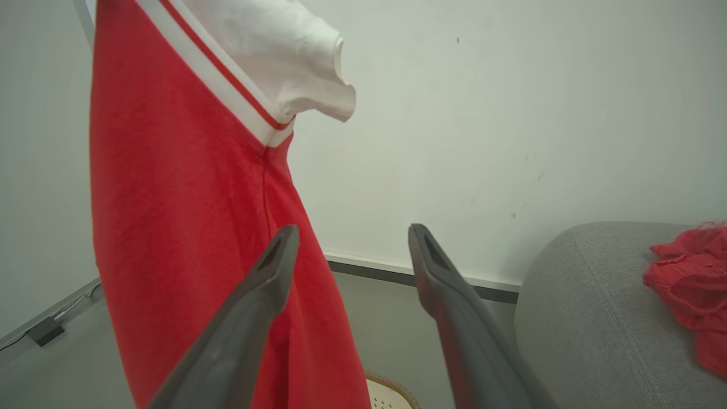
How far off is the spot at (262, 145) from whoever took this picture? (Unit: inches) 6.3
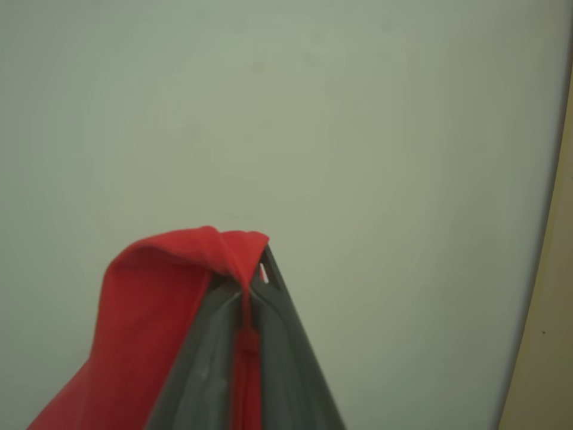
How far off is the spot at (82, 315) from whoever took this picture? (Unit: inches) 16.4
